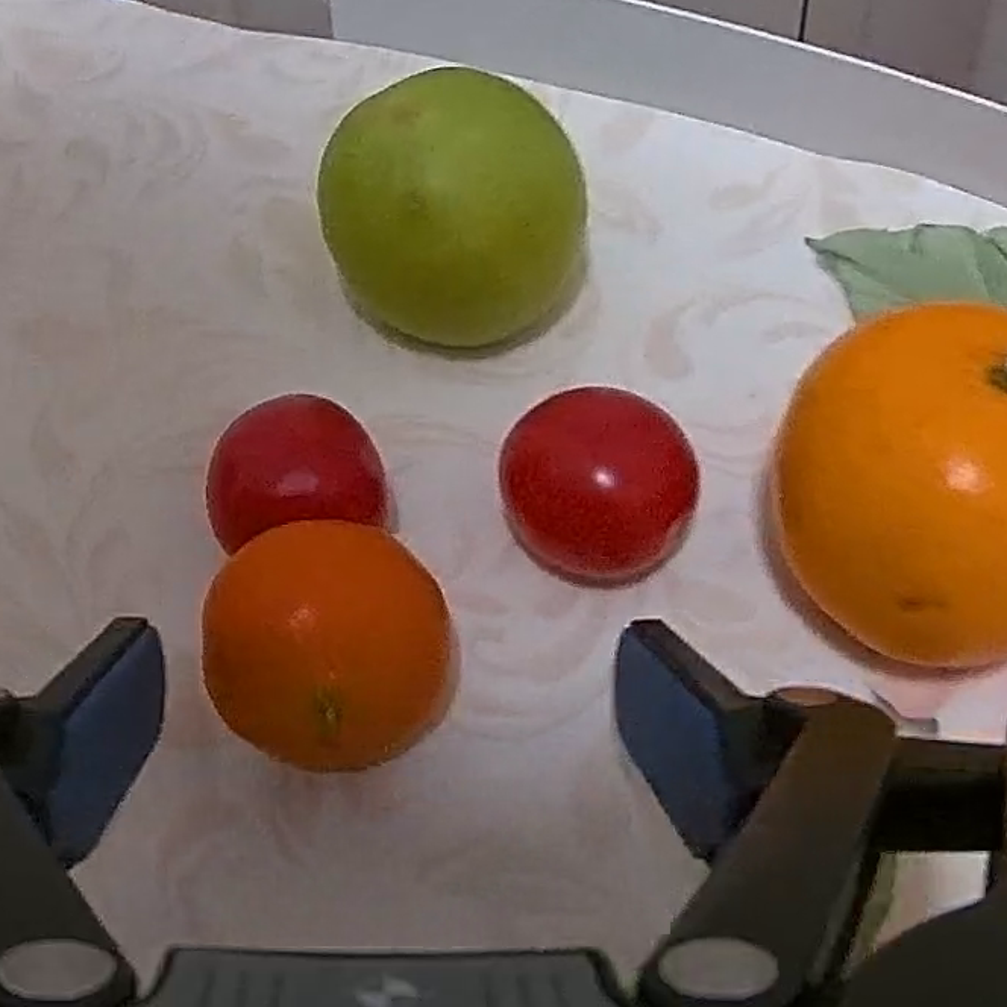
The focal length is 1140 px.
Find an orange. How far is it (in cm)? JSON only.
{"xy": [953, 478], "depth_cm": 14.6}
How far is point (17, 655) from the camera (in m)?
0.185
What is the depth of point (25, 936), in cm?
6.1
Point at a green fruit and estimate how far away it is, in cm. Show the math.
Location: (446, 184)
Edges: (394, 85), (518, 334)
Size in pixels = sqrt((518 - 394)**2 + (334 - 85)**2) = 278 px
Actual size ~ 5.3 cm
Distance = focal length * actual size / size in pixels = 1140 * 5.3 / 278 = 21.7 cm
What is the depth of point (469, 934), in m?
0.147
